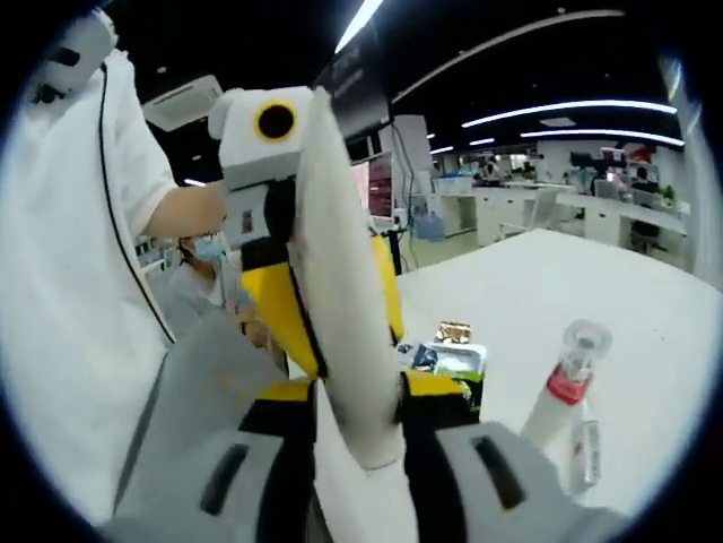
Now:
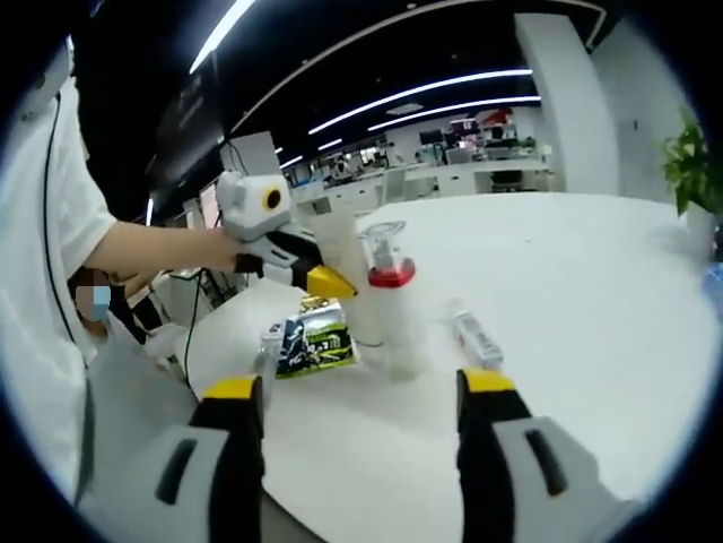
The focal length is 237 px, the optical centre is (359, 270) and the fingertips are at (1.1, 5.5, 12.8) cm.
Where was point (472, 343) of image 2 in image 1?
[586, 460]
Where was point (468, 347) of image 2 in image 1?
[579, 459]
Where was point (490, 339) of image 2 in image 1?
[599, 461]
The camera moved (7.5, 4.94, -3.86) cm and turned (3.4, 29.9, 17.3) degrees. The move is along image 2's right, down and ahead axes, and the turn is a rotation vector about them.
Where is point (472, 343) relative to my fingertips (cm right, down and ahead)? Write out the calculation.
Match in image 1: (586, 460)
Lens distortion: too large to triangulate
Depth by eye ~ 22.4 cm
Right of the camera ~ 12.1 cm
Down from the camera ~ 7.9 cm
Offset = (right, down, depth) - fingertips = (12.1, 7.9, 22.4) - (1.1, 5.5, 12.8) = (11.0, 2.4, 9.6) cm
Would closing now pinch that exact spot? no
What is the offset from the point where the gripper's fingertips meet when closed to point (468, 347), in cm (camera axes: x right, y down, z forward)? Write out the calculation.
Match in image 1: (579, 459)
Lens distortion: too large to triangulate
Depth by eye ~ 23.5 cm
Right of the camera ~ 12.2 cm
Down from the camera ~ 8.7 cm
Offset = (right, down, depth) - fingertips = (12.2, 8.7, 23.5) - (1.1, 5.5, 12.8) = (11.1, 3.2, 10.7) cm
Would closing now pinch that exact spot? no
